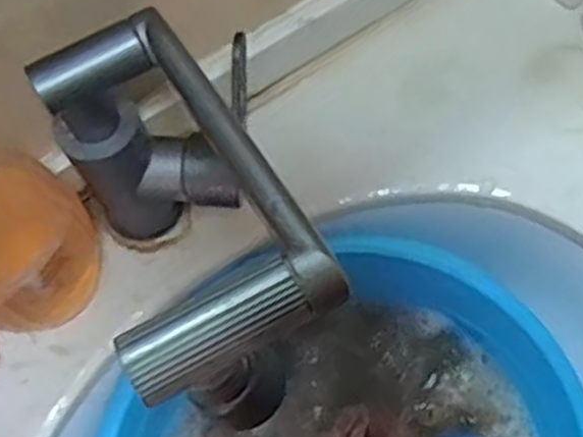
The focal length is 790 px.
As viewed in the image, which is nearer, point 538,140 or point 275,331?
point 275,331

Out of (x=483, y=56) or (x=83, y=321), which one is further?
(x=483, y=56)

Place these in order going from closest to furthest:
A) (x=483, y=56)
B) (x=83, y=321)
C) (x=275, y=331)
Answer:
(x=275, y=331) → (x=83, y=321) → (x=483, y=56)

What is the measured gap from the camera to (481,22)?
0.57m

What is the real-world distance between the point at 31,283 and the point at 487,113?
0.33 meters

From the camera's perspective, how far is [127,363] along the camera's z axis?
263mm

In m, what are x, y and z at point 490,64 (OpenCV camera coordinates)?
(0.146, -0.113, 0.564)

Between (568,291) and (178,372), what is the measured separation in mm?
355

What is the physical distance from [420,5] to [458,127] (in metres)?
0.10

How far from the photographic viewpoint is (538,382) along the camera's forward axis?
0.52 metres

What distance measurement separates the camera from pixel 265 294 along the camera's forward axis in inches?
10.53

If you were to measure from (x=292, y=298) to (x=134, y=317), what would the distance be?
0.27m

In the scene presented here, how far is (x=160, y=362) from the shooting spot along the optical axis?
0.26m

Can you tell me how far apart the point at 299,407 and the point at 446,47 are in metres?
0.28

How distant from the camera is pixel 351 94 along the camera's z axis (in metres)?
0.57

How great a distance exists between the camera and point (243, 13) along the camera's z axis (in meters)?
0.50

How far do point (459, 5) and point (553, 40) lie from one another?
2.96 inches

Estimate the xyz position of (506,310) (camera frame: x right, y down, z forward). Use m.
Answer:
(0.142, 0.061, 0.512)

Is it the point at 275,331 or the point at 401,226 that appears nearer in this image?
the point at 275,331

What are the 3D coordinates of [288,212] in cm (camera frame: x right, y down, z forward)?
(-0.1, -0.2, 28.9)

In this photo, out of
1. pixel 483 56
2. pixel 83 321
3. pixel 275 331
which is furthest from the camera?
pixel 483 56

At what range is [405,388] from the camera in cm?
56.8

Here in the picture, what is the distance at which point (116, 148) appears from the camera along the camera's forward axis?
429 millimetres
